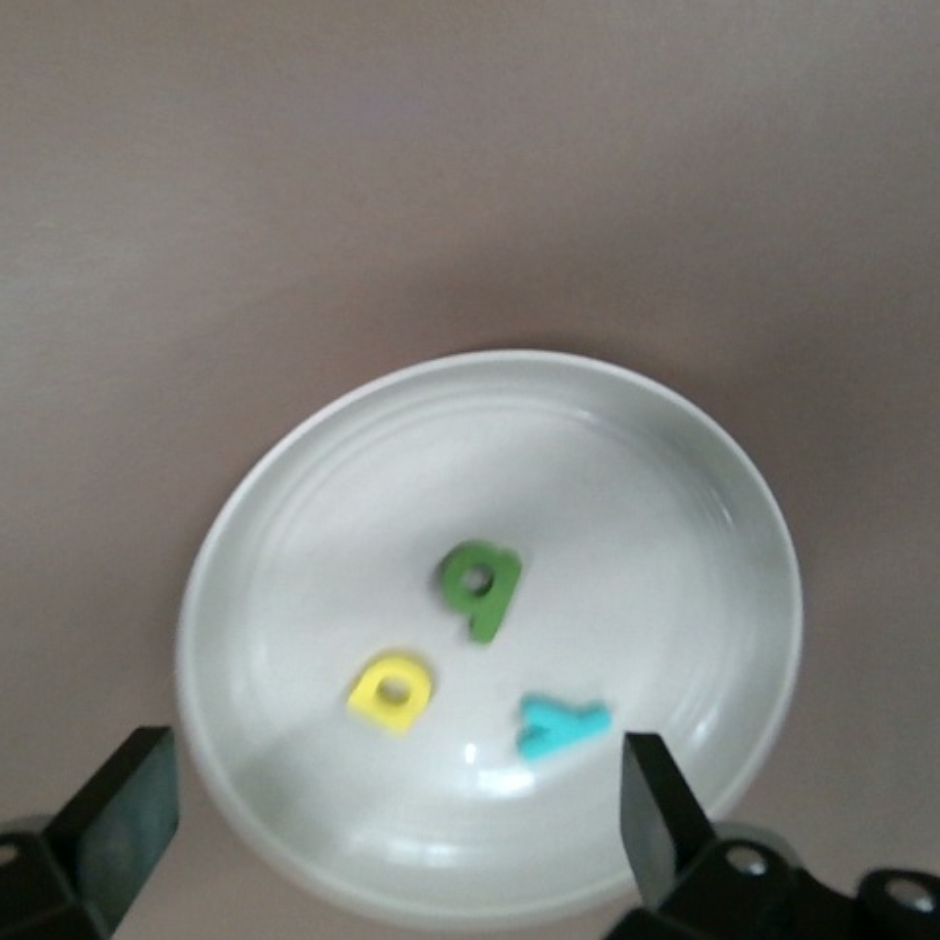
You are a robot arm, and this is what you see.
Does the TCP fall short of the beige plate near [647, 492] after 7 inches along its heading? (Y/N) N
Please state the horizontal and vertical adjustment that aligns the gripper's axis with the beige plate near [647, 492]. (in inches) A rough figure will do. 3 inches to the right; 2 inches up
